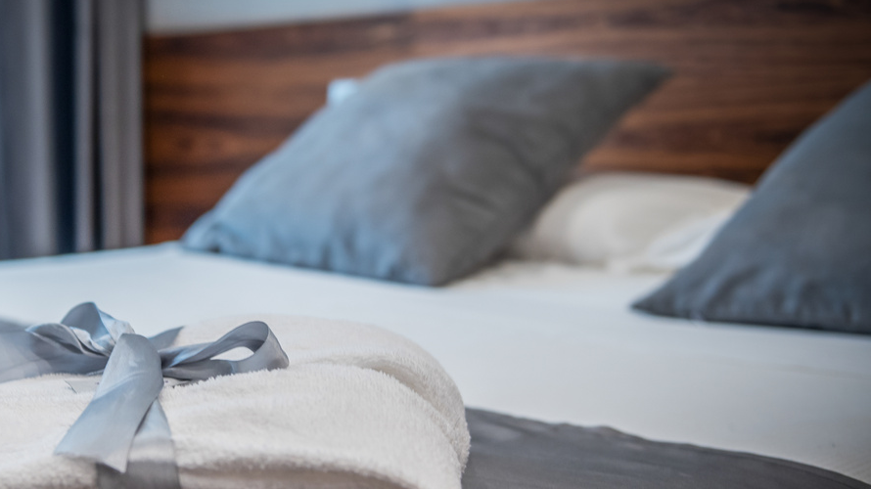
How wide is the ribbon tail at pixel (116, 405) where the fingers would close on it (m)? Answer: 0.036 m
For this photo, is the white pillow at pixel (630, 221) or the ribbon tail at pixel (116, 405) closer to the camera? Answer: the ribbon tail
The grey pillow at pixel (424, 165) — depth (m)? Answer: 1.602 m
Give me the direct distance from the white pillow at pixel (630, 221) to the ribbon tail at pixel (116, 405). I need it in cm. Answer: 103.0 cm
